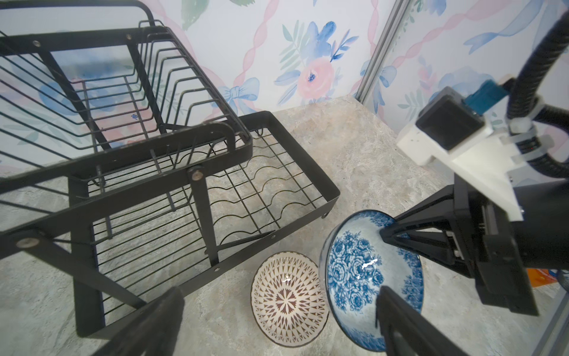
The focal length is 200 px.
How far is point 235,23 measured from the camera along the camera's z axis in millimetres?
428

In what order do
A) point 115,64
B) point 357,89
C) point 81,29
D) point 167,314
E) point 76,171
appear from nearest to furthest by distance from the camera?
point 167,314
point 76,171
point 81,29
point 115,64
point 357,89

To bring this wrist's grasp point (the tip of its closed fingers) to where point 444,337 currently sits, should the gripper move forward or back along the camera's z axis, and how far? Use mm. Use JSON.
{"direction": "back", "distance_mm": 30}

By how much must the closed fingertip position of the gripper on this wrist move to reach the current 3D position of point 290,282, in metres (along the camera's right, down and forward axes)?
(0.019, 0.105, 0.238)

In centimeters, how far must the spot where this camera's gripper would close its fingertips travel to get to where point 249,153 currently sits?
11.3

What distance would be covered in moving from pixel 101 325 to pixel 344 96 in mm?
834

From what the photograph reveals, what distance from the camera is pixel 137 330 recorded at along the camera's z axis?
2.64 inches

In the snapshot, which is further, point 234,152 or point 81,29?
point 81,29

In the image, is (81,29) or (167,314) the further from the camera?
(81,29)

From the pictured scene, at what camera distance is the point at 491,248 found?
132 mm

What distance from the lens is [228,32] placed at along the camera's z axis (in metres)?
0.432

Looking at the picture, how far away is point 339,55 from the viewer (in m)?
0.621

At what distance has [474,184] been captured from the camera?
0.145 meters

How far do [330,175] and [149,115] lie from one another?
17.86 inches

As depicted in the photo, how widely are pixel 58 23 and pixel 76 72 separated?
0.069m

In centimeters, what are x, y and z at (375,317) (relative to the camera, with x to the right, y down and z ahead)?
(10.1, 13.4, 21.1)

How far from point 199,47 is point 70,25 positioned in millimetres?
198

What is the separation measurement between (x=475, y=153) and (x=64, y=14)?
549 millimetres

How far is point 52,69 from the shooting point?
256 millimetres

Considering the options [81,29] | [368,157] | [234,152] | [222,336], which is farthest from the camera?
[368,157]

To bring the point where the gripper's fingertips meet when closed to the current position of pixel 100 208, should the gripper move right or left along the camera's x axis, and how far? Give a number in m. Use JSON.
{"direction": "left", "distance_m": 0.112}

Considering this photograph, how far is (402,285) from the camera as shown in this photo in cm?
22.0

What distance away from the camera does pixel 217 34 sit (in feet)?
1.394

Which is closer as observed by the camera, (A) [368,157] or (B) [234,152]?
(B) [234,152]

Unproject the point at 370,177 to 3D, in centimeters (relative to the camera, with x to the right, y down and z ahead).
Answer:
(23.9, -1.2, 52.3)

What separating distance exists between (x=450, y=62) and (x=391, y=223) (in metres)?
0.577

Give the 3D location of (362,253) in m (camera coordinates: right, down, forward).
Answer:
(0.101, 0.082, 0.243)
